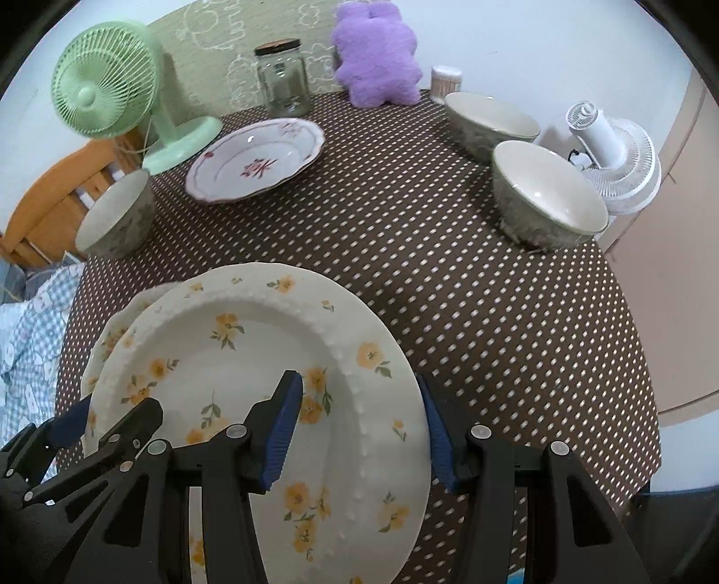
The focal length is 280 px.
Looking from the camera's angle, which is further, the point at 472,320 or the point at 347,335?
the point at 472,320

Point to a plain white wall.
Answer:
(517,40)

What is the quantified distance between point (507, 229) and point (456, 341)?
0.138 meters

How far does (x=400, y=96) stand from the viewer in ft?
1.150

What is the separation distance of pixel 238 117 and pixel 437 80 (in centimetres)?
36.6

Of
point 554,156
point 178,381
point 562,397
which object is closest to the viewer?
point 178,381

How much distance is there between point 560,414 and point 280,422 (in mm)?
208

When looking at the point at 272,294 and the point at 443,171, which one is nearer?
the point at 272,294

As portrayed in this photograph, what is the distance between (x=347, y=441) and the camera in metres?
0.097

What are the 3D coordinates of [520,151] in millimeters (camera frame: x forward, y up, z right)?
(209, 155, 163)

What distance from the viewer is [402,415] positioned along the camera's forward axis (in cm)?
9.4

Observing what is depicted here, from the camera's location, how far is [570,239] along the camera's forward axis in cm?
16.8

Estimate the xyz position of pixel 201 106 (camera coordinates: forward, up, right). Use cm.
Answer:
(38.3, 40.4, -31.3)

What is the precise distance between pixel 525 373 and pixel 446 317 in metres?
0.080

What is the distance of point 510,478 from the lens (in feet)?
0.174

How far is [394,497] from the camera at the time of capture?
0.078m

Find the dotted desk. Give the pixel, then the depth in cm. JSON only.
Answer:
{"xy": [427, 269], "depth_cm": 22.4}

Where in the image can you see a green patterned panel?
(215, 67)

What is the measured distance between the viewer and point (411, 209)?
25.6 cm

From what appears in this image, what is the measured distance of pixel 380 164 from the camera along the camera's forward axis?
292 mm
